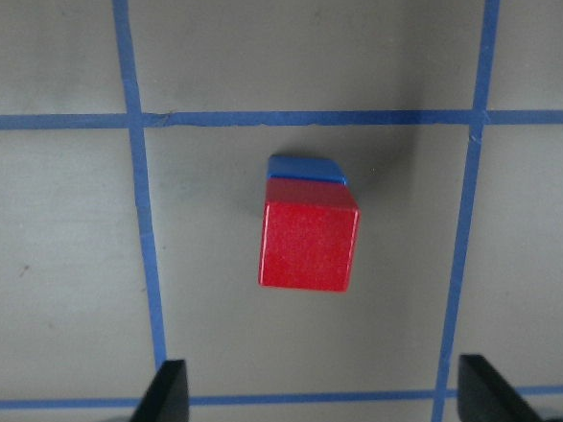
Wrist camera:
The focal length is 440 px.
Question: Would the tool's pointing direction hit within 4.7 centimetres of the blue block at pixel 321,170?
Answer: no

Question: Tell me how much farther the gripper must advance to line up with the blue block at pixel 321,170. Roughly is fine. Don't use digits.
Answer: thirteen centimetres

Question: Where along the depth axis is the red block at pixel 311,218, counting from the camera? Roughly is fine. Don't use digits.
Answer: twenty-three centimetres

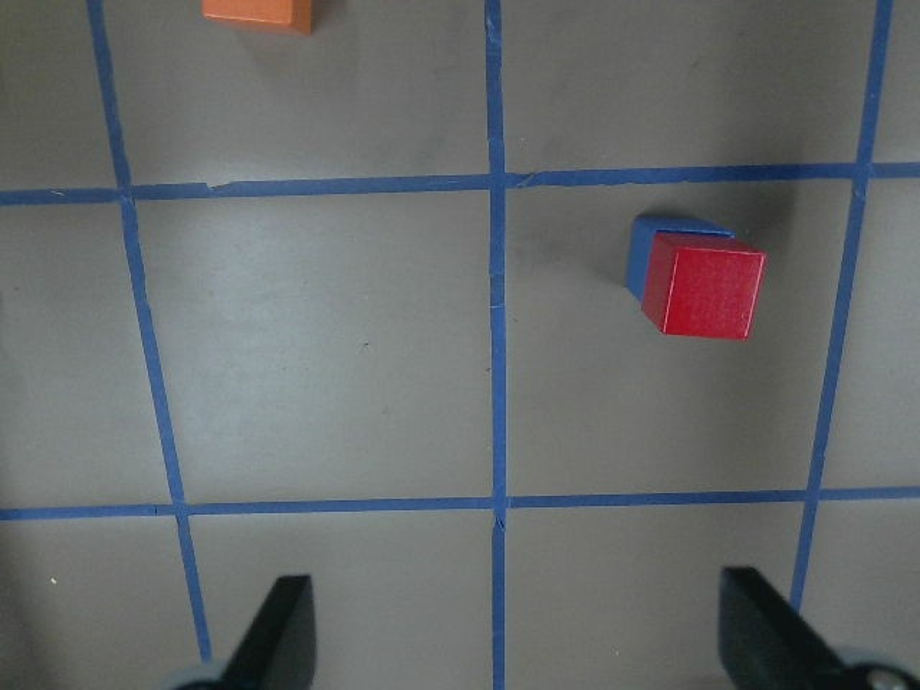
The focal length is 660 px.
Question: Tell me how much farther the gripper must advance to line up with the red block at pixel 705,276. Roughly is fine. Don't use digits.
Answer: twenty-one centimetres

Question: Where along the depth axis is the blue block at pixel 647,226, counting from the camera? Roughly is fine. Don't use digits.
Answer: forty-one centimetres

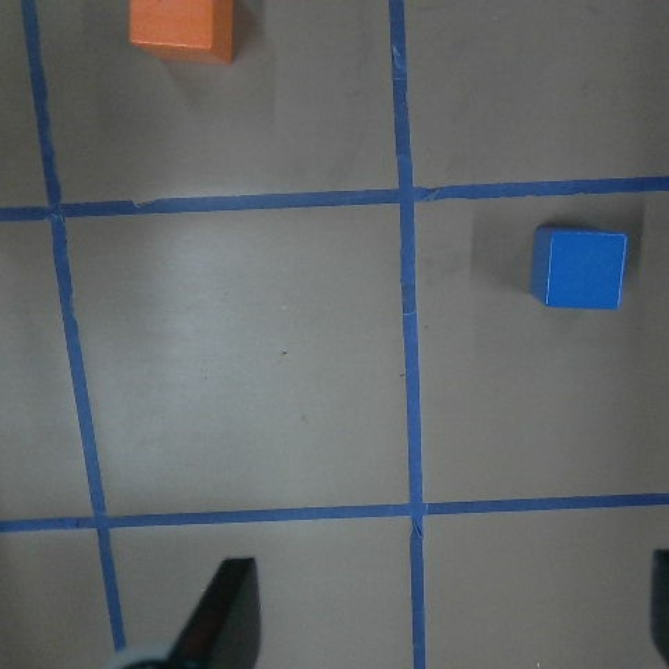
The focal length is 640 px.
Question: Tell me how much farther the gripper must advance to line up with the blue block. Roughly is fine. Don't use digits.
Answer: twenty-six centimetres

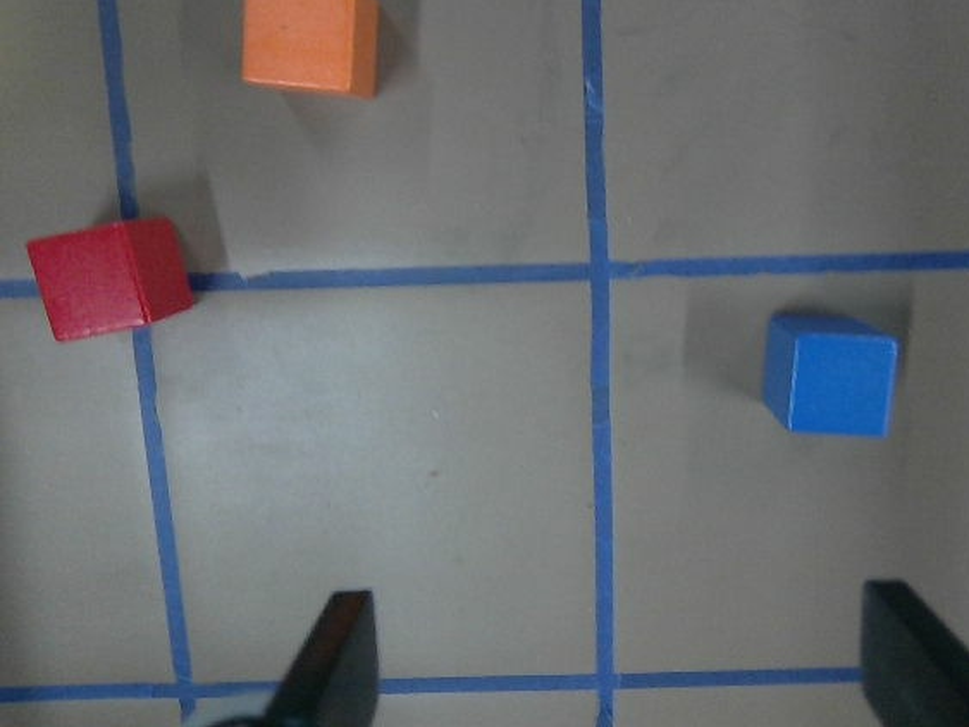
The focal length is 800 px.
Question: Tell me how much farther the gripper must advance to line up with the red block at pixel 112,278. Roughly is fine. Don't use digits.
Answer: twenty-two centimetres

